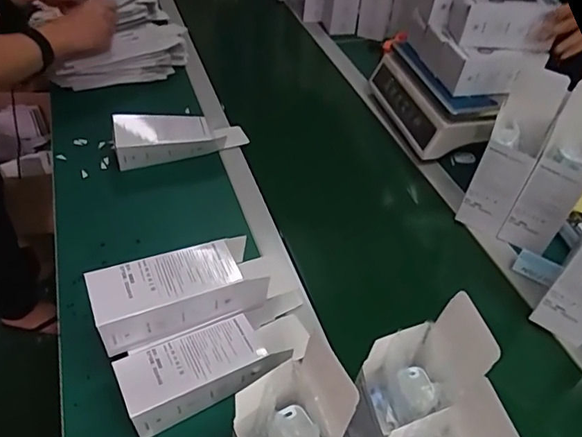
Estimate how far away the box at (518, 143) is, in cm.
77.2
